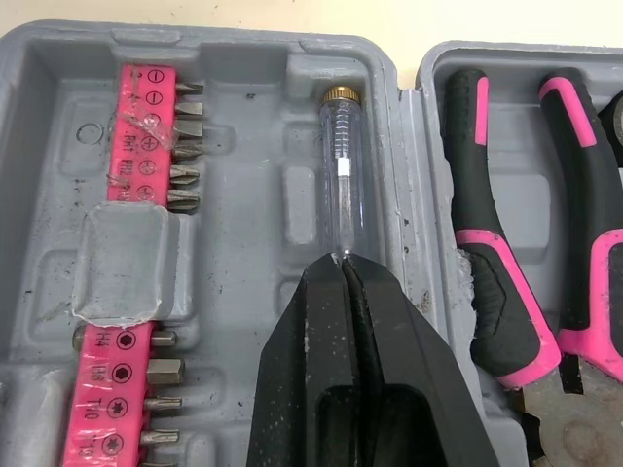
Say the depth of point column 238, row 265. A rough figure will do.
11cm.
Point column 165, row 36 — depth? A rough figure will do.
12cm.
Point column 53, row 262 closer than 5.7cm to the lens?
No.
